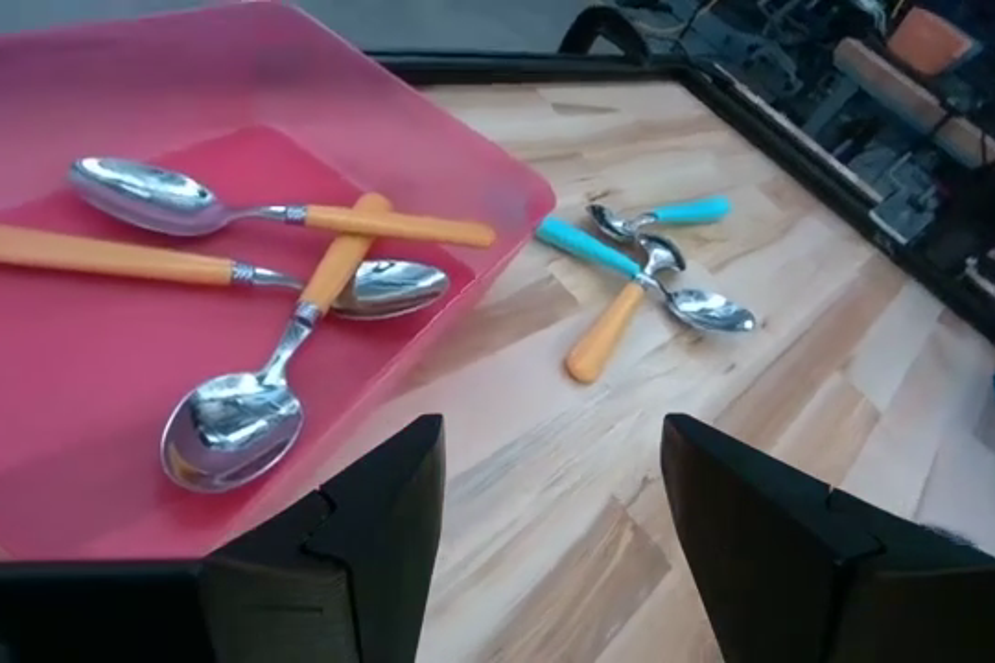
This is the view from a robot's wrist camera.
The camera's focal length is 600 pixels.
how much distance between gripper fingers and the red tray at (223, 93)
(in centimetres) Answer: 29.8
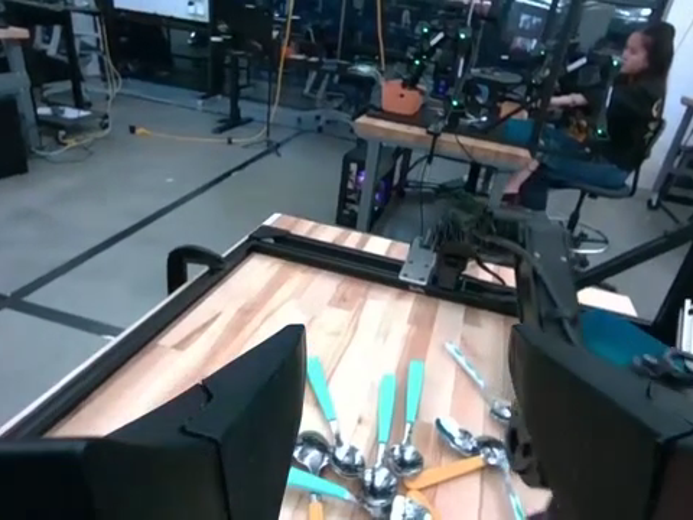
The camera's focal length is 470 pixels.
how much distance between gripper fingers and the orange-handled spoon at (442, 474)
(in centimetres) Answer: 44.7
